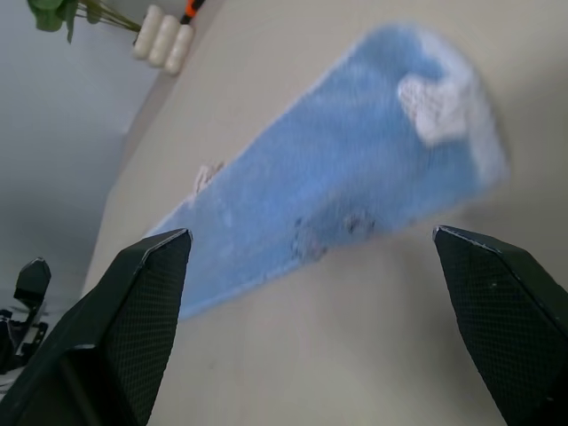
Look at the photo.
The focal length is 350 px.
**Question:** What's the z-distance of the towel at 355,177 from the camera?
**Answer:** The camera sees the towel at 355,177 at a depth of 16.2 centimetres.

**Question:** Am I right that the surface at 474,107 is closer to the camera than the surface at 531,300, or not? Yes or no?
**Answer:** no

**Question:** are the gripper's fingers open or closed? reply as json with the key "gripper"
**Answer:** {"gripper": "open"}

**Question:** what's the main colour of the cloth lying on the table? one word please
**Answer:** blue

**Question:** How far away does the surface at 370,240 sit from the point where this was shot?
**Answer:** Looking through the camera, the surface at 370,240 is about 15.3 centimetres away.

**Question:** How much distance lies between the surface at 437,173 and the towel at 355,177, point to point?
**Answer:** The 3D distance between the surface at 437,173 and the towel at 355,177 comes to 4.1 centimetres.

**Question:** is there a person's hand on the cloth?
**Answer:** no, no hand there

